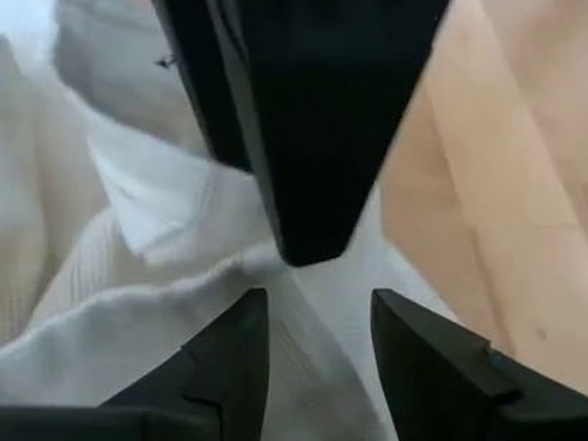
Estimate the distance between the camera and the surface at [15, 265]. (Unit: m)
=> 0.127
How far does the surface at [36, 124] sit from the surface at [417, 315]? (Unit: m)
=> 0.149
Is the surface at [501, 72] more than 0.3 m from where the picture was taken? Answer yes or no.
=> no
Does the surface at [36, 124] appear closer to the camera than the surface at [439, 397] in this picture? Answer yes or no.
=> no
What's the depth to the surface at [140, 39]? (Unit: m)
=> 0.210
